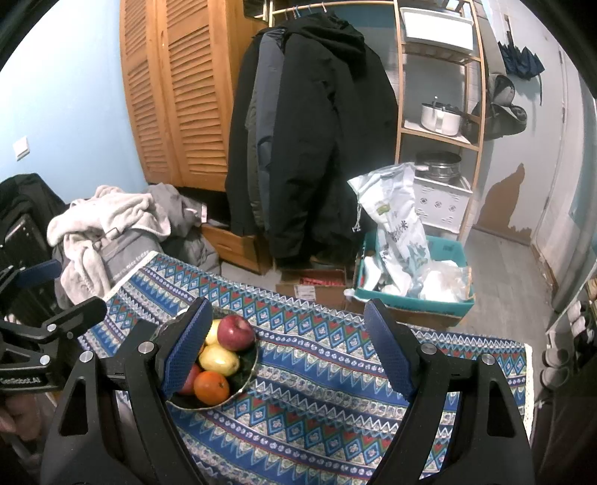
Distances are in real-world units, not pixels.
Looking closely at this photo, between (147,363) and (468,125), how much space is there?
98.4 cm

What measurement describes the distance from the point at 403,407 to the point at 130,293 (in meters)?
0.728

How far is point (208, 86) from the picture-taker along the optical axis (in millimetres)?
625

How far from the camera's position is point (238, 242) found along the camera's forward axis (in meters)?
1.013

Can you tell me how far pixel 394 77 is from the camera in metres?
0.712

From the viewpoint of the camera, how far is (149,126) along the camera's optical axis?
868 mm

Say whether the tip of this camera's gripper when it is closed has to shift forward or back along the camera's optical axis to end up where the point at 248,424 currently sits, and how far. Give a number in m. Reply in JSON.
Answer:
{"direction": "forward", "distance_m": 0.158}

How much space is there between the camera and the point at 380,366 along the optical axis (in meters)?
0.375

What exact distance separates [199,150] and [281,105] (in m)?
0.452

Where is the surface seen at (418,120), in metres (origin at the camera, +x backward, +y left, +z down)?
(-0.721, -0.520, -0.484)

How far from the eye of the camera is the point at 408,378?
0.061 metres

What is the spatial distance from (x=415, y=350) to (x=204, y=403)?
375 mm

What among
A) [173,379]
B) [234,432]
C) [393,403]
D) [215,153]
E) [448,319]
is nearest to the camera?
[173,379]

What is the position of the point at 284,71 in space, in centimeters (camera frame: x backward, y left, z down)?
(-48.1, 1.0, -44.1)

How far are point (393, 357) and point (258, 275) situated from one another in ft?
3.439

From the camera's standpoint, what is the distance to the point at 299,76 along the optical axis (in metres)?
0.475

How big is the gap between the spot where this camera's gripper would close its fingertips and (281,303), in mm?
395

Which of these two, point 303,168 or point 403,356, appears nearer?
point 403,356

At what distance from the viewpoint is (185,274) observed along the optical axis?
0.600 m

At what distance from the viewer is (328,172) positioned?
0.629 m

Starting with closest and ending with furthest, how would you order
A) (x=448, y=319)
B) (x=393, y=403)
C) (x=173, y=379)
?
(x=173, y=379)
(x=393, y=403)
(x=448, y=319)

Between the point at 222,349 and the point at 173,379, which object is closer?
the point at 173,379

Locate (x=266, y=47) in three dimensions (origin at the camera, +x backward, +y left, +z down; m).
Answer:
(-0.485, 0.063, -0.556)

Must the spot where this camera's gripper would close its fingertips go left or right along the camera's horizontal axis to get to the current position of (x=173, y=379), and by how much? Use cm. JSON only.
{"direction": "left", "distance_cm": 4.3}

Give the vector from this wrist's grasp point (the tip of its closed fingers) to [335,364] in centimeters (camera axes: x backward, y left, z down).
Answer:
(-25.5, -8.7, 19.6)

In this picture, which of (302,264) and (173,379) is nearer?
(173,379)

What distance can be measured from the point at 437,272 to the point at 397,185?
0.263m
